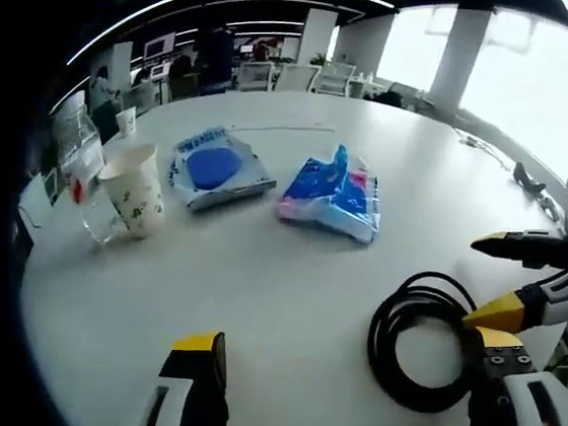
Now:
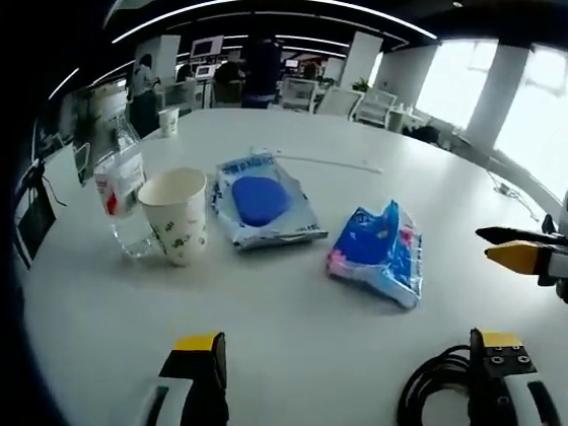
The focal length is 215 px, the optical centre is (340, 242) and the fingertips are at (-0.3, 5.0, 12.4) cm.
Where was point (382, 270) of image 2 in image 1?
[328, 201]
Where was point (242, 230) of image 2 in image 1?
[196, 194]
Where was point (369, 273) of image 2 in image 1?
[318, 210]
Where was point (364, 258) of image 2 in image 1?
[312, 196]
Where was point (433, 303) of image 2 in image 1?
[392, 237]
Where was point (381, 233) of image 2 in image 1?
[332, 177]
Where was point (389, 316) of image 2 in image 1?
[348, 253]
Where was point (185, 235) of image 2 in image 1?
[141, 203]
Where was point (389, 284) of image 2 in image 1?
[341, 218]
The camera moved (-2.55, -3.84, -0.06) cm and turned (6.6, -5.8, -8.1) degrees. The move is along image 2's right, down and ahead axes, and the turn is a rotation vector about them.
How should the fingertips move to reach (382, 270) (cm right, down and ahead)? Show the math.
Match in image 1: (328, 201)
Lens distortion: small
Corrected for the turn = (328, 201) rotated by (-6.6, 5.8, 8.1) degrees = (354, 226)
Parallax in y = 226 - 270 = -44 px
Pixels from centre = 226 - 242 = -16 px
Depth = (focal length * move down - pixels from centre * move ahead) / parallax = (215 * (-3.84) - (-16) * (-0.06)) / (-44) = (-825.6 - 0.96) / (-44) = -826.56 / (-44) = 18.8 cm
Right of the camera = (x - centre x) * depth / focal length = (382 - 340) * 18.8 / 215 = 3.7 cm
Down from the camera = (y - centre y) * depth / focal length = (270 - 242) * 18.8 / 215 = 2.4 cm
Offset = (right, down, depth) - fingertips = (3.7, 2.4, 18.8) - (-0.3, 5.0, 12.4) = (4.0, -2.6, 6.4) cm
Would the fingertips close on that exact spot? no
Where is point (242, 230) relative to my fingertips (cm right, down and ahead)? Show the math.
Match in image 1: (196, 194)
Lens distortion: too large to triangulate
Depth ≈ 22.2 cm
Right of the camera ≈ -10.9 cm
Down from the camera ≈ -1.3 cm
Offset = (right, down, depth) - fingertips = (-10.9, -1.3, 22.2) - (-0.3, 5.0, 12.4) = (-10.6, -6.3, 9.8) cm
Would the fingertips close on that exact spot? no
